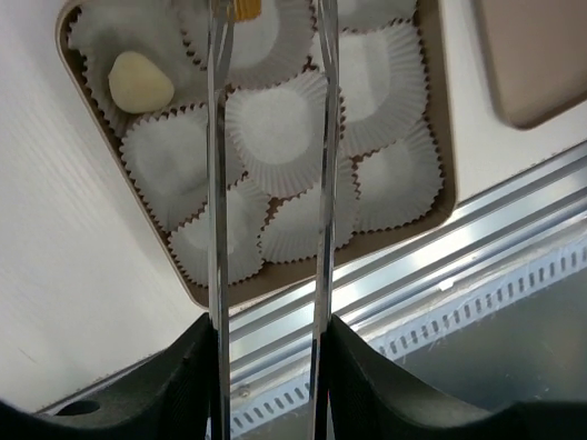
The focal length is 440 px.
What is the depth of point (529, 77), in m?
0.304
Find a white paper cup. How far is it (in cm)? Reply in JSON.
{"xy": [400, 178], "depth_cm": 30.2}
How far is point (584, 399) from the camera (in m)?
0.516
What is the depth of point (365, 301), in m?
0.379
